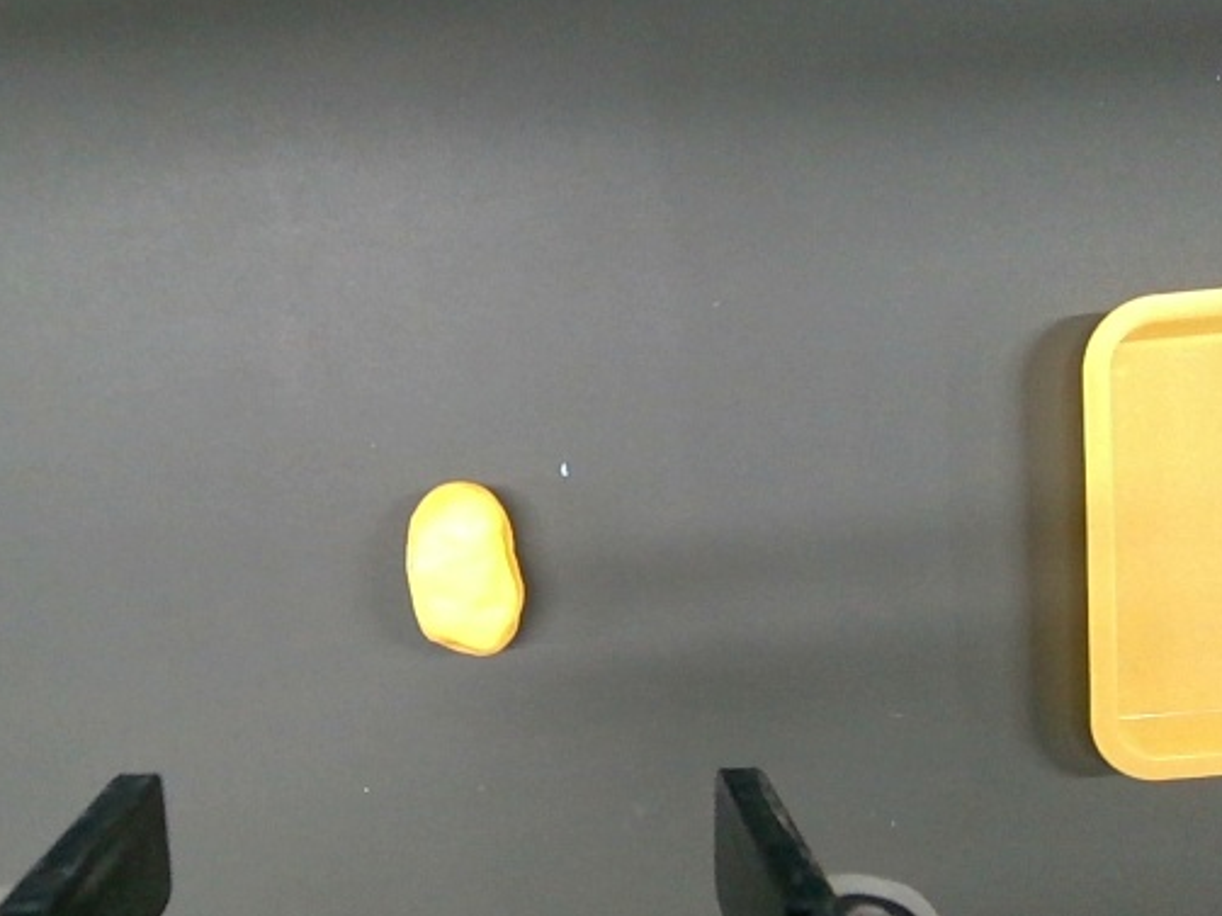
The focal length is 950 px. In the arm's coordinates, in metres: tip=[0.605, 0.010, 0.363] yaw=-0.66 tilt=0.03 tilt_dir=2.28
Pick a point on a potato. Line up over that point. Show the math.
Potato: pixel (465, 569)
Where the gripper would land: (499, 545)
Offset right in the picture: about -0.018 m
Offset up in the picture: about -0.011 m
Picture right, in the arm's axes = (cos(yaw), sin(yaw)) = (cos(-0.66), sin(-0.66)) = (0.790, -0.613)
Picture up, in the arm's axes = (-sin(yaw), cos(yaw)) = (0.613, 0.790)
Move = offset right * picture right + offset up * picture up = -0.018 * (0.790, -0.613) + (-0.011) * (0.613, 0.790) = (-0.021, 0.002) m
Goal = tip + move = (0.605, 0.010) + (-0.021, 0.002) = (0.584, 0.012) m
Distance to move = sqrt((-0.021)^2 + 0.002^2) = 0.021 m
Lined up to begin with (within 0.02 m)? 0.021 >= 0.02, so no
